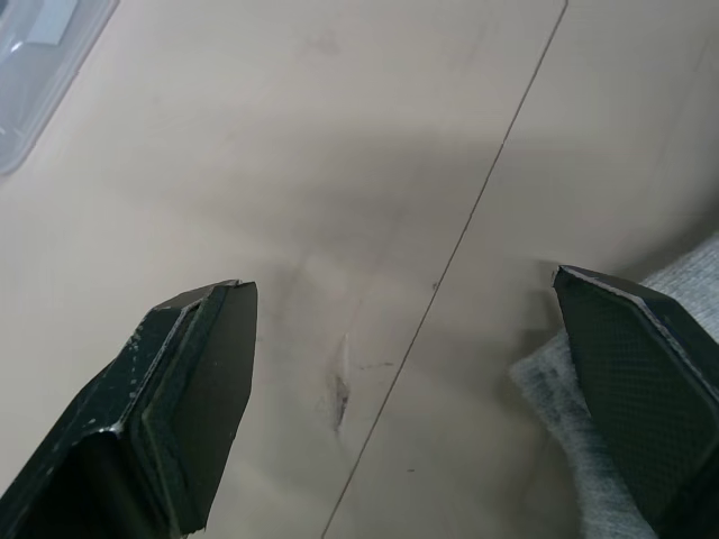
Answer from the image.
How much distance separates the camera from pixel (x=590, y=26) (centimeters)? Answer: 11.5 cm
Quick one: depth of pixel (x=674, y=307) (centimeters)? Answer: 6.9 cm
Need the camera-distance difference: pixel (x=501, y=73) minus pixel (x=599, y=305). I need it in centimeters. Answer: 4.6 cm
